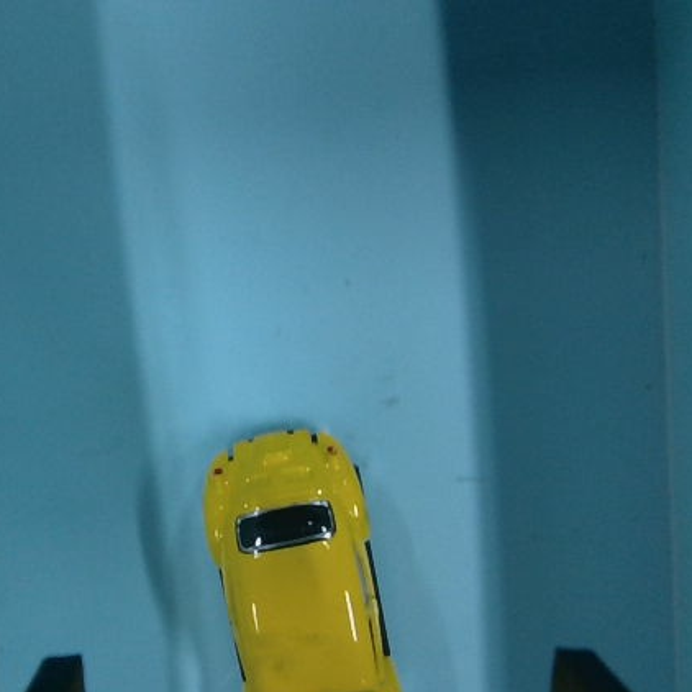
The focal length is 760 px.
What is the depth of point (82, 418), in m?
0.23
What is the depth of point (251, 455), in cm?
21.8
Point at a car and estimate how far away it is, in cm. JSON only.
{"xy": [284, 509], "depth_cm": 20.6}
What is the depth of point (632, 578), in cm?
24.1
